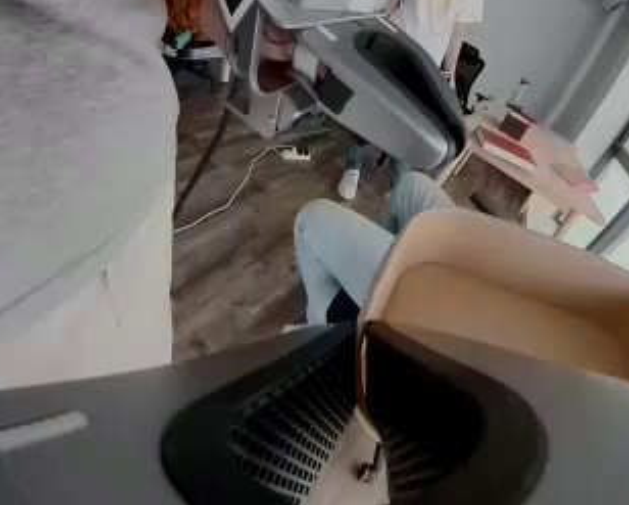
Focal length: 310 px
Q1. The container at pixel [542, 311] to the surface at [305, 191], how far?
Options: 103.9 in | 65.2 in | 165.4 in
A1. 65.2 in

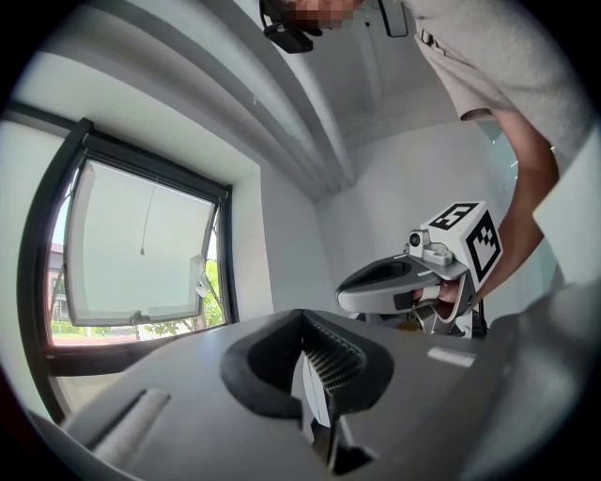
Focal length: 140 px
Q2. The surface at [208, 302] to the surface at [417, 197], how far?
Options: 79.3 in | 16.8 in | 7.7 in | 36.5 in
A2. 79.3 in

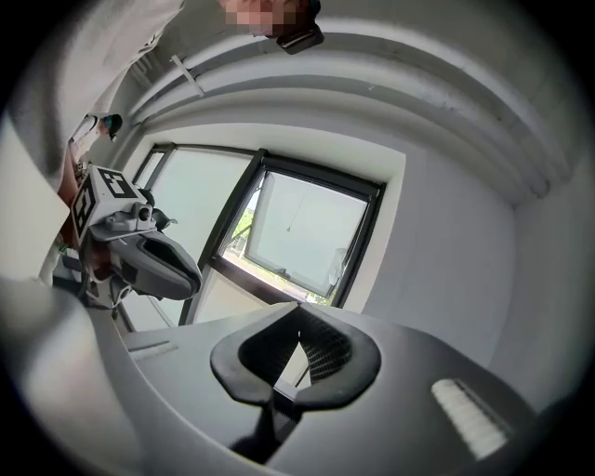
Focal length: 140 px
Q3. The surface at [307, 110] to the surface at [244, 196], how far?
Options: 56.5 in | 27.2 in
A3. 27.2 in

